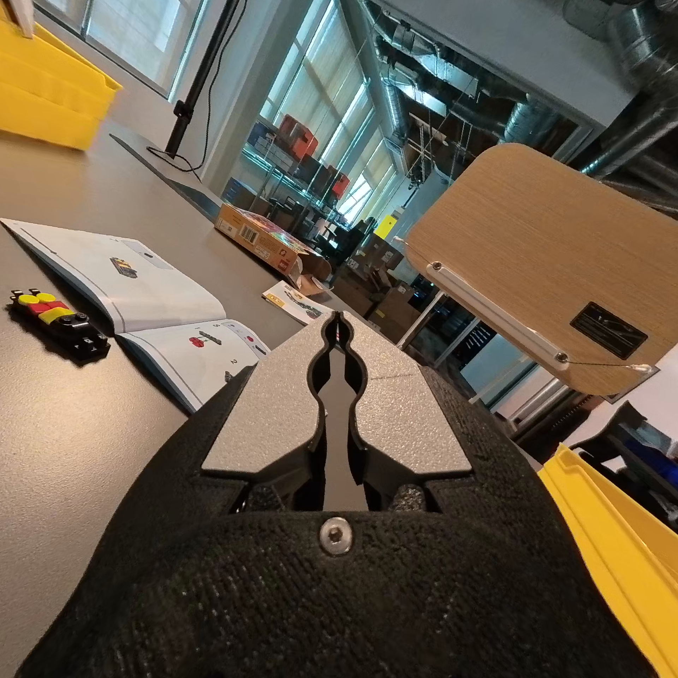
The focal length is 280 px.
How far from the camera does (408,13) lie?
2312mm

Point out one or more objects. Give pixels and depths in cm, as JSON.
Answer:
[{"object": "booklet", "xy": [147, 304], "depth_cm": 21.3}, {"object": "black stand", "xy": [198, 81], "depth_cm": 71.0}, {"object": "leaflet", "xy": [293, 304], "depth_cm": 42.1}]

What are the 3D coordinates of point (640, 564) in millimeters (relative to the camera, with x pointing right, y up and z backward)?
(165, -123, -155)

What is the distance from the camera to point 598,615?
4.4 cm

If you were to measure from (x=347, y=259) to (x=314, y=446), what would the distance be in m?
4.297

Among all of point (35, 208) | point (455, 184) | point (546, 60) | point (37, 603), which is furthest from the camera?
point (546, 60)

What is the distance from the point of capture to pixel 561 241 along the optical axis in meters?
0.380

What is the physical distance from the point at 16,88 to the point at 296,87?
456.3 centimetres

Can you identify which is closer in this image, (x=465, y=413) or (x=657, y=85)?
(x=465, y=413)

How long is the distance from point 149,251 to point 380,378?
12.22 inches

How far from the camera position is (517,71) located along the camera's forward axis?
2145mm

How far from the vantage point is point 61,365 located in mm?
151

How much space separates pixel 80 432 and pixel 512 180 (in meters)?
0.537

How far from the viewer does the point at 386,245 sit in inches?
159.48

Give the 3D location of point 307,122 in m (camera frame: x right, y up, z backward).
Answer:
(-0.482, 3.270, -4.294)

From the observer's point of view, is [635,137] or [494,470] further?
[635,137]

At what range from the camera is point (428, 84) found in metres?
3.564

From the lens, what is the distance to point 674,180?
2386mm
